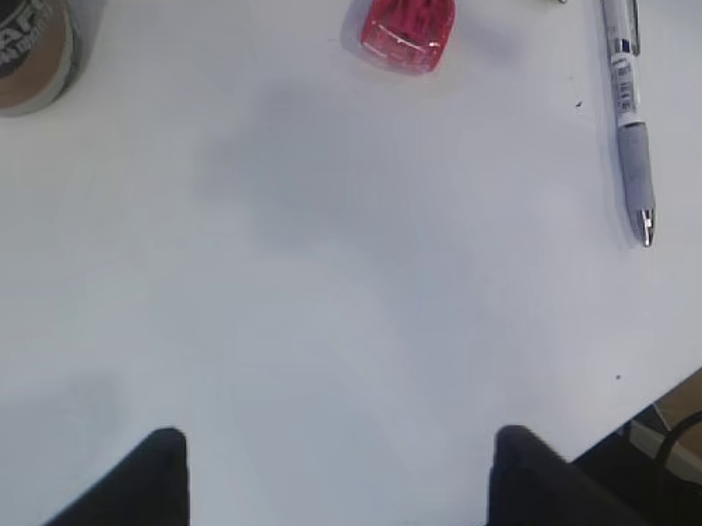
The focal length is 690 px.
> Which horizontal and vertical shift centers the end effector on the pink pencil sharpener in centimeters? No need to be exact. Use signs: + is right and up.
[+3, +8]
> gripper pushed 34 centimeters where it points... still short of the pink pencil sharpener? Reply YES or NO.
NO
